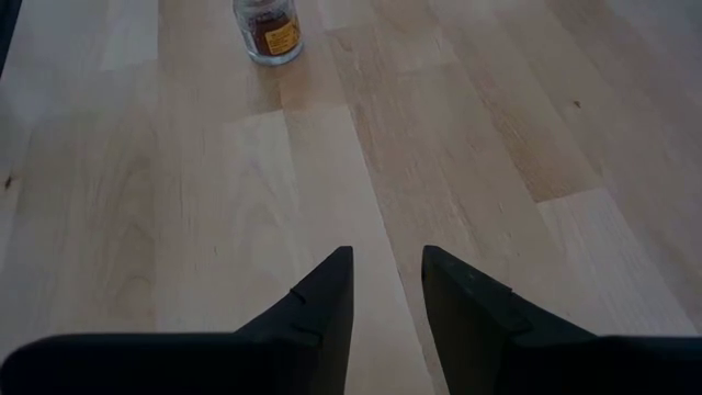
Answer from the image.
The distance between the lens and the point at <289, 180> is 8 inches.
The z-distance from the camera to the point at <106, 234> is 8 inches.
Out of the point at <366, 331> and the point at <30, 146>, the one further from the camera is the point at <30, 146>.
